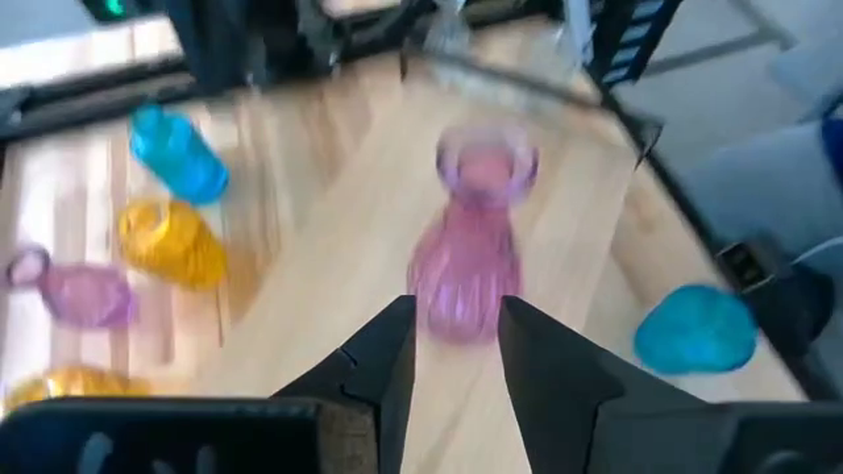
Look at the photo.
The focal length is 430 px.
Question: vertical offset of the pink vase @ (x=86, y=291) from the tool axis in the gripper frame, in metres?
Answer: down: 0.113 m

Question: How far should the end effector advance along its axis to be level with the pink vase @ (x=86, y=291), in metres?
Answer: 0.235 m

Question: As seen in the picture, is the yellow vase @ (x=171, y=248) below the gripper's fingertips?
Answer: no

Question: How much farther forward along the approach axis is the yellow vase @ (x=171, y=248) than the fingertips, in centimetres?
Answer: 24.9 cm

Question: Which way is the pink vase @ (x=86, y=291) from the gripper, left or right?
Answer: left

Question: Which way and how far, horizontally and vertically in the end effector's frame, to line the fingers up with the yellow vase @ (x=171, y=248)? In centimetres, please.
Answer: left: 23.2 cm / down: 7.8 cm

